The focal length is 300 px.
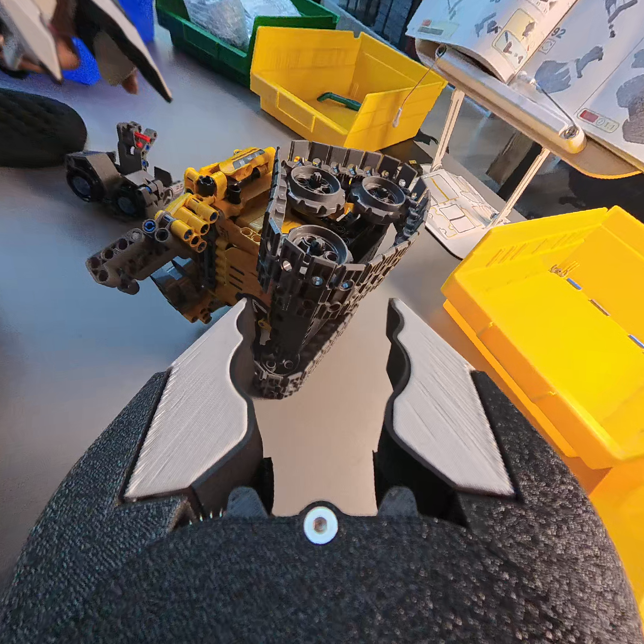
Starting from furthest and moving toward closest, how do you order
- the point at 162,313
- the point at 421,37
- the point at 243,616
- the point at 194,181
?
the point at 421,37
the point at 162,313
the point at 194,181
the point at 243,616

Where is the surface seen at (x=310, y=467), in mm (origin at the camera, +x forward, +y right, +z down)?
(217, -7, 106)

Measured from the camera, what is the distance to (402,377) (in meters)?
0.09

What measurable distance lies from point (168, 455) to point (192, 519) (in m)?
0.01

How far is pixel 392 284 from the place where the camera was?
357mm

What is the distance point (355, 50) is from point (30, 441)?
79.9 centimetres

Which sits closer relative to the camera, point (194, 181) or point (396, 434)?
point (396, 434)

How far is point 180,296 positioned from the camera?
0.20 meters

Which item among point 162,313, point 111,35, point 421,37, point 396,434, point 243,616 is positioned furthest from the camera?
point 421,37

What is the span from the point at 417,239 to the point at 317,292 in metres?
0.33

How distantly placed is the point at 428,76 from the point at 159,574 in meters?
0.77

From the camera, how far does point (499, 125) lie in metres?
3.38

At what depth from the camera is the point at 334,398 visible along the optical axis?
0.832ft

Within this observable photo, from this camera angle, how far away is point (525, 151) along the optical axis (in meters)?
2.17

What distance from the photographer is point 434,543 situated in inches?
1.90

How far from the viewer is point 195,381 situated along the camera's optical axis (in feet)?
0.28

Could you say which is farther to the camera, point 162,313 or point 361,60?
point 361,60

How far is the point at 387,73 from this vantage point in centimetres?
62.1

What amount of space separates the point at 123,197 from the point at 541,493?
353 millimetres

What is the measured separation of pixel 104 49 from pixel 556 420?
543 millimetres

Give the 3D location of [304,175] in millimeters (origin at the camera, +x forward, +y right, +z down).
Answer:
(175, -9, -83)

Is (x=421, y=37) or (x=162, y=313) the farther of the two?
(x=421, y=37)

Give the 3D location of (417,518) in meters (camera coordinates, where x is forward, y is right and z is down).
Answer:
(0.052, 0.017, 0.034)
